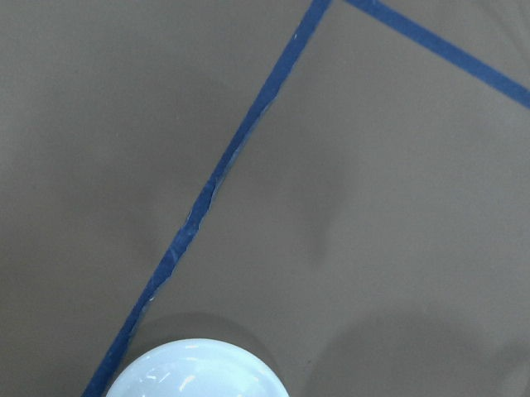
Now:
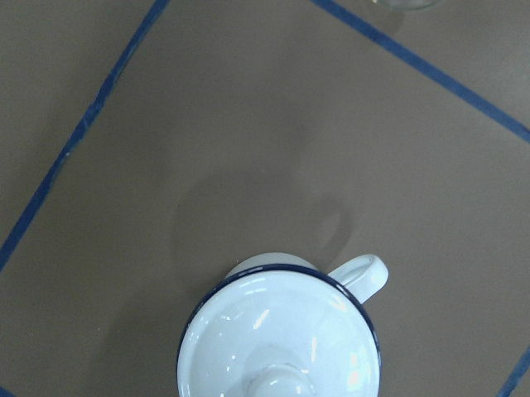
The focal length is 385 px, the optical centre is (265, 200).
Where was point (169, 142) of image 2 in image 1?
[292, 277]
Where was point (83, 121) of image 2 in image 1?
[170, 252]
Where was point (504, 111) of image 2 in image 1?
out of view
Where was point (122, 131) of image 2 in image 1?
[227, 263]
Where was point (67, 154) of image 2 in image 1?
[150, 298]
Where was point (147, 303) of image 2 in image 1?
out of view
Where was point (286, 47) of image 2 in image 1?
[450, 138]
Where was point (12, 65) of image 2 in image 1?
[64, 176]
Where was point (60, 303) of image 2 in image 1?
out of view
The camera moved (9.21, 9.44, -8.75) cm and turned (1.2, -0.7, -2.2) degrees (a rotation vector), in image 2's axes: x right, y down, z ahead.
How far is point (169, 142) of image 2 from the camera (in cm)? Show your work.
In image 1: (292, 277)
Lens distortion: small
Without the rotation = (292, 277) rotated by (-1.2, 0.7, 2.2) degrees = (294, 287)
Shift in y = 287 - 142 = 145 px
Pixels from centre = 287 - 200 = 87 px
Depth = (focal length * move down - pixels from centre * move ahead) / shift = (385 * 9.44 - 87 * (-8.75)) / 145 = (3634.4 - (-761.25)) / 145 = 4395.65 / 145 = 30.3 cm
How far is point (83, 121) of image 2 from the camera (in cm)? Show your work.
In image 1: (170, 252)
Lens distortion: small
Without the rotation = (170, 252) rotated by (-1.2, 0.7, 2.2) degrees = (173, 256)
Shift in y = 256 - 121 = 135 px
Pixels from centre = 256 - 200 = 56 px
Depth = (focal length * move down - pixels from centre * move ahead) / shift = (385 * 9.44 - 56 * (-8.75)) / 135 = (3634.4 - (-490)) / 135 = 4124.4 / 135 = 30.6 cm
